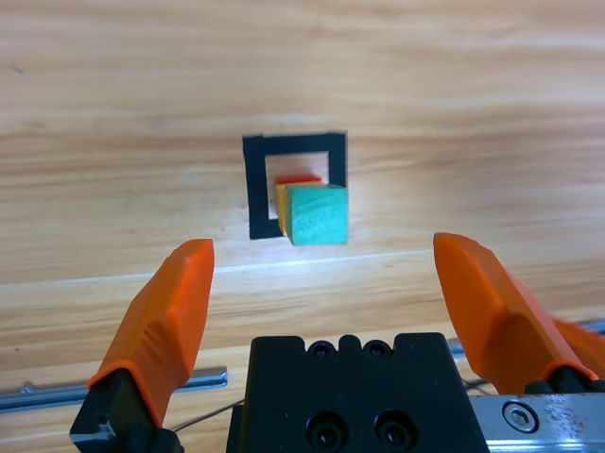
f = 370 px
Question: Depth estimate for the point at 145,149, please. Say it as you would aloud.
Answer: Thirty-five centimetres

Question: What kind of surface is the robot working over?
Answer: It is working over a light wooden surface with visible grain.

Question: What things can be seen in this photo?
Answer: coloured blocks, a black square outline, orange gripper fingers, metal bars

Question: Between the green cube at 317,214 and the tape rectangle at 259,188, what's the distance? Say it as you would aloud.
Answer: Thirteen centimetres

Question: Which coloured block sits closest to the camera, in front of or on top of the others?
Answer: the green block

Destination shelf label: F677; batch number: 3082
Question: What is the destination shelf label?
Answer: F677

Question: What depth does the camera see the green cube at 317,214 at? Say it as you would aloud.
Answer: Twenty-six centimetres

